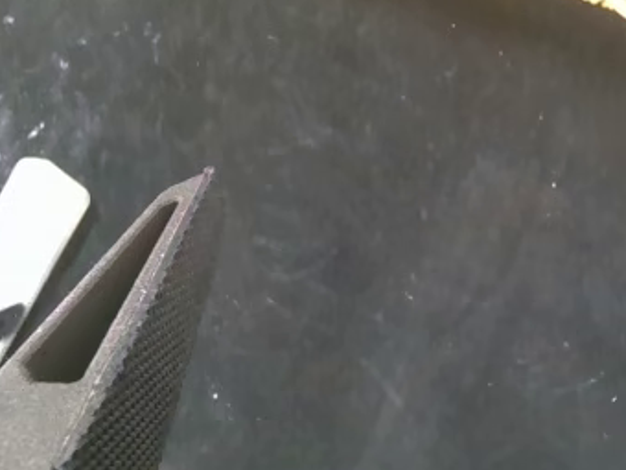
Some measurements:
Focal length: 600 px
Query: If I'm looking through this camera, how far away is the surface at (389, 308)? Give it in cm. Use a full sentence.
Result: The camera sees the surface at (389, 308) at a depth of 26.1 centimetres.
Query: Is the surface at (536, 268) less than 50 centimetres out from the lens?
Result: yes
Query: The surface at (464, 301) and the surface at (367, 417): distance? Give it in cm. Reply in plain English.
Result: Straight-line distance, the surface at (464, 301) to the surface at (367, 417): 6.9 centimetres.
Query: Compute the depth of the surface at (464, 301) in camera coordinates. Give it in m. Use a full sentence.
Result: The range from the camera to the surface at (464, 301) is 0.250 metres.
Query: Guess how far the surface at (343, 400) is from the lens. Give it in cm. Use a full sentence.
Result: Relative to the camera, the surface at (343, 400) sits at a depth of 27.1 centimetres.
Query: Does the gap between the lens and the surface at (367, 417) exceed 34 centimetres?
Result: no
